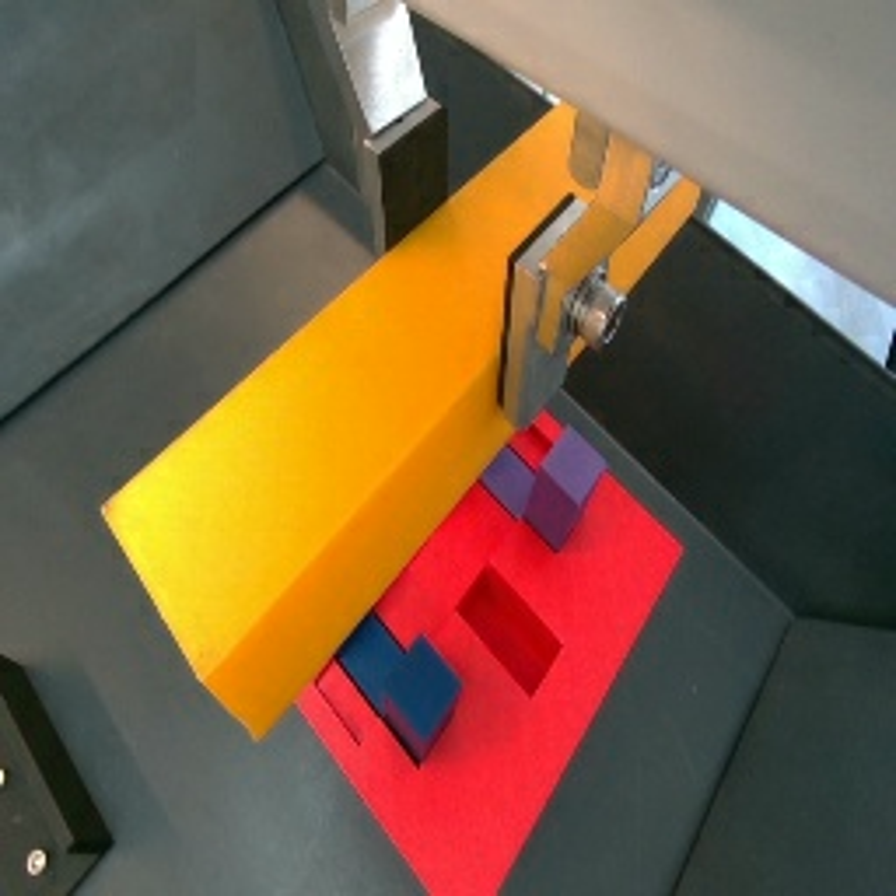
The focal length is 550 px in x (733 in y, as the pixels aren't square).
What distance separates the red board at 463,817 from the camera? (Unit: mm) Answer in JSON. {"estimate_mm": 303}
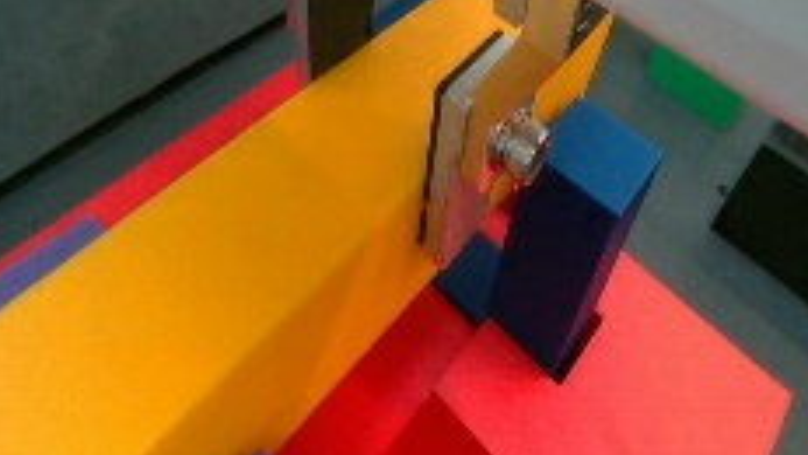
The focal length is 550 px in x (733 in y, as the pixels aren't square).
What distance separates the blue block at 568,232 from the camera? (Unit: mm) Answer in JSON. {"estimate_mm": 164}
